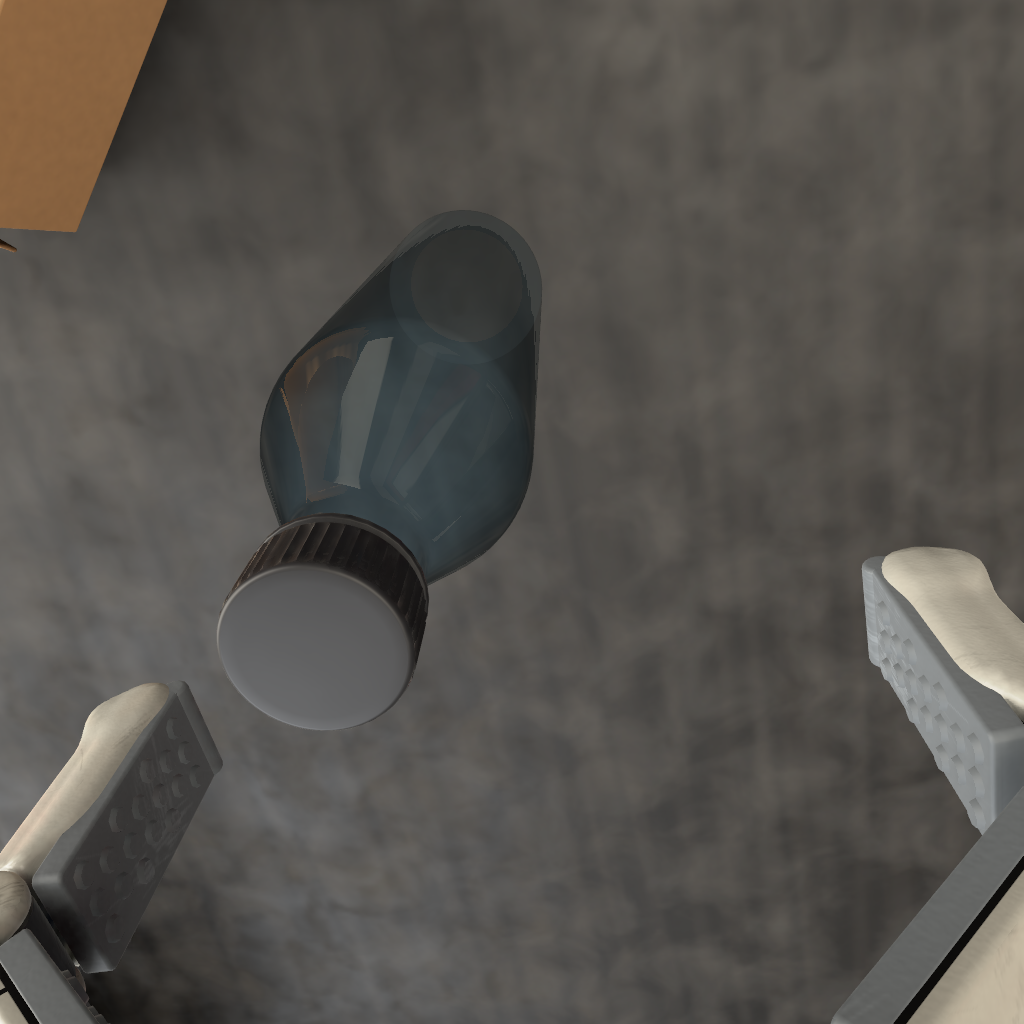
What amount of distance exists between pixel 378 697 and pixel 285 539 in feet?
0.103

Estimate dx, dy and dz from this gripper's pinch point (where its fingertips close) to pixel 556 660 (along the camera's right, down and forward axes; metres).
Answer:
(0.023, 0.061, 0.384)

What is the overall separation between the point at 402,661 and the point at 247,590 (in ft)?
0.092

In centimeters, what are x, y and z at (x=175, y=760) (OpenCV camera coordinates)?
(-4.5, 3.3, 12.2)

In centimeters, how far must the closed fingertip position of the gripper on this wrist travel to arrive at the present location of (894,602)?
4.9

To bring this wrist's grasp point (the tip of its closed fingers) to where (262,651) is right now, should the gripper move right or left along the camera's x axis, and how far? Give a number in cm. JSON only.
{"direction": "left", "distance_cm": 4.3}

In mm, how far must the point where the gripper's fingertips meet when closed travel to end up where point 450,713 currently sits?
415

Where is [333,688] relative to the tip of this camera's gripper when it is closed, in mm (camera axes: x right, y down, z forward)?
(-32, 9, 30)

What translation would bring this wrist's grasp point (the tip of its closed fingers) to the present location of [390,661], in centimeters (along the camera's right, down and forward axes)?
(-2.2, 0.4, 2.7)

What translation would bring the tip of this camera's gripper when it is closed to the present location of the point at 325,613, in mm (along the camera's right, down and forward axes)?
(-32, -4, 24)

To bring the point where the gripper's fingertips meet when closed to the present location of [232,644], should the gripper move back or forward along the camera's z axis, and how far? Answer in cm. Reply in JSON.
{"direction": "forward", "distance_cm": 2.7}

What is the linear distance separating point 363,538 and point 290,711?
1.28 inches

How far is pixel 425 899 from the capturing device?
1.948 ft

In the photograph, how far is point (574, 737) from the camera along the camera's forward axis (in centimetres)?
53.4

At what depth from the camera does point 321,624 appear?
152 mm

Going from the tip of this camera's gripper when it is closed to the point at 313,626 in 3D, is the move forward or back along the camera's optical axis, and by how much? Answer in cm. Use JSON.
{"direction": "forward", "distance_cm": 2.5}

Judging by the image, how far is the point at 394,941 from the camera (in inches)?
24.06

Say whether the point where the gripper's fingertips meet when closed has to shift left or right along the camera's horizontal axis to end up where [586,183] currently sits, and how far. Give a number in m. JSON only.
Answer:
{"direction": "right", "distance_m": 0.031}

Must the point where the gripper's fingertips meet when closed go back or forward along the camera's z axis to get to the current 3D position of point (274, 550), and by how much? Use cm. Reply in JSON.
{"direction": "forward", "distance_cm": 2.7}

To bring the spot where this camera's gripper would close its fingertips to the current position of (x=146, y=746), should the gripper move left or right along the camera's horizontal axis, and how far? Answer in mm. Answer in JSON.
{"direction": "left", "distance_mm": 48}
